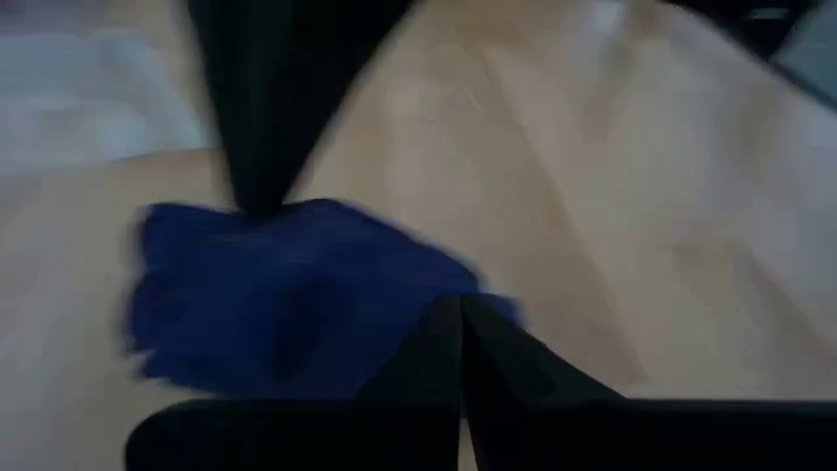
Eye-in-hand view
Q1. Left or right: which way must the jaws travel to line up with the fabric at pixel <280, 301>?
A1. left

